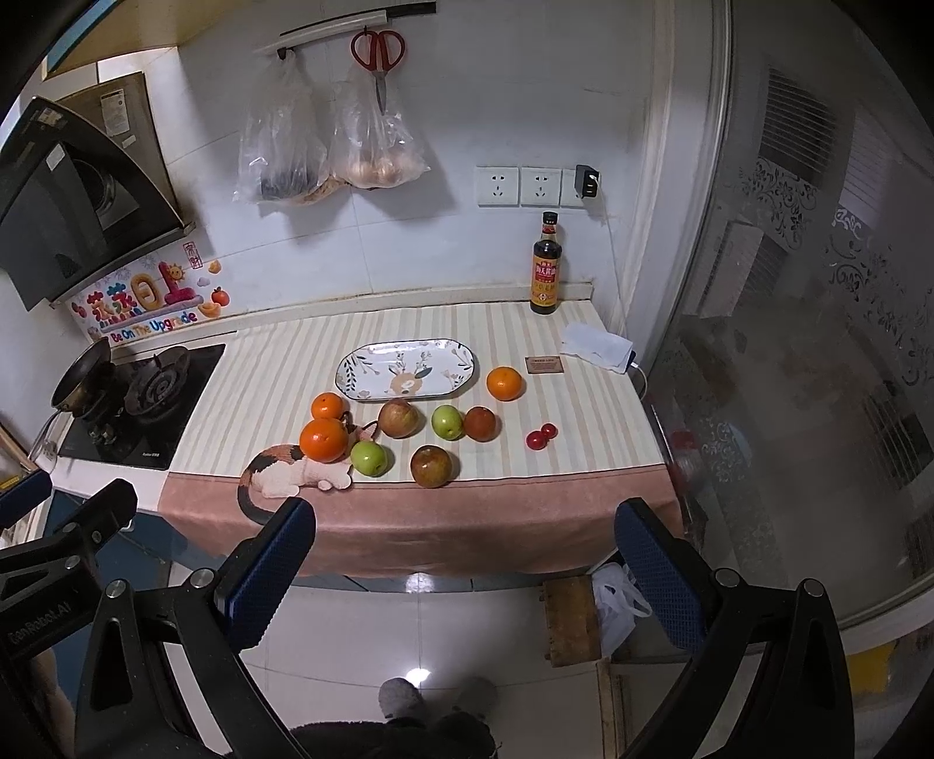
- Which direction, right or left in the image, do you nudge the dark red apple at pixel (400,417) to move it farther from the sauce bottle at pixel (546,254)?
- left
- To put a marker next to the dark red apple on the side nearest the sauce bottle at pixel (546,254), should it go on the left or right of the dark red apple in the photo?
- right
